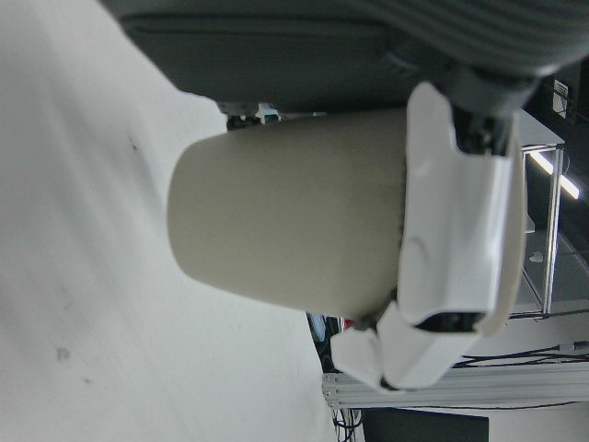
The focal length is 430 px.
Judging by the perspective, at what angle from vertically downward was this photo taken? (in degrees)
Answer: About 77 degrees.
